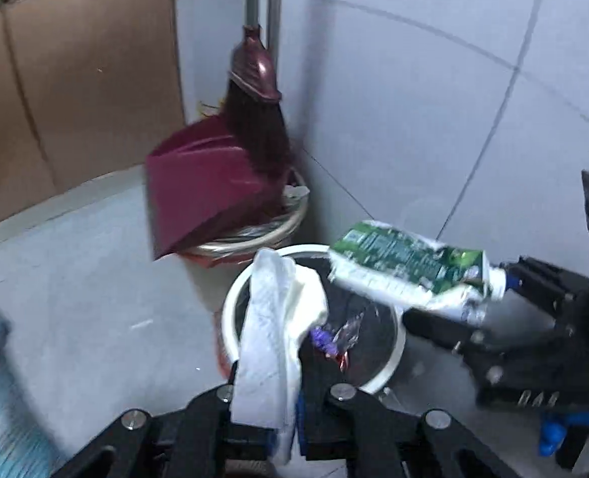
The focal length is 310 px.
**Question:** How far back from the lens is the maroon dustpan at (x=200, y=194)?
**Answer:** Around 49.0 centimeters.

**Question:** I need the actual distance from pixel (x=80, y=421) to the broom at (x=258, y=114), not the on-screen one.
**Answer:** Around 69.2 centimeters.

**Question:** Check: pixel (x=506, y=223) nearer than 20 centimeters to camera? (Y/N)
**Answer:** N.

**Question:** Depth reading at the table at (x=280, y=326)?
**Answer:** I don't see any table in this image.

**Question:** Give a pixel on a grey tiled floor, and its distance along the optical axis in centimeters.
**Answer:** (x=89, y=295), 66.2 centimeters

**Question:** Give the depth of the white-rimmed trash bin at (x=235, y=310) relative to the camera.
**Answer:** Around 40.0 centimeters.

